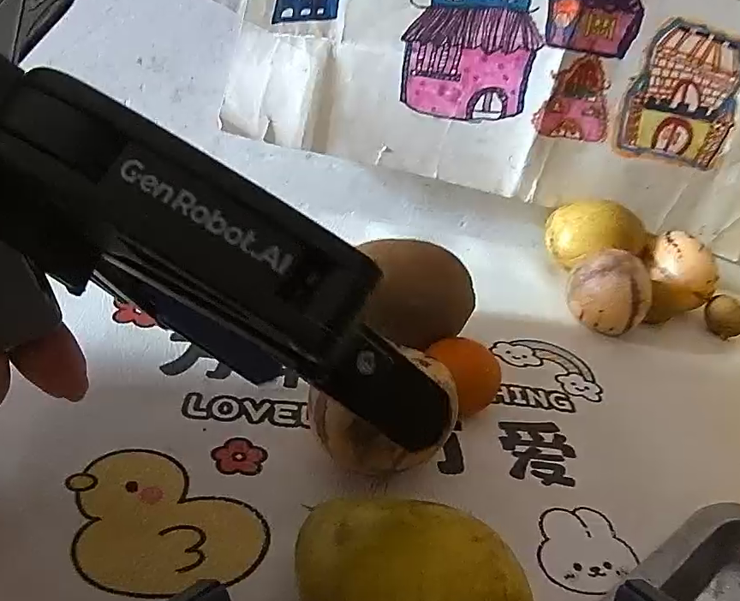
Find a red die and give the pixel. I can't answer that: there isn't a red die in the photo.
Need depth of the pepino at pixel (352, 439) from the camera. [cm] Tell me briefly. Approximately 19.6 cm.
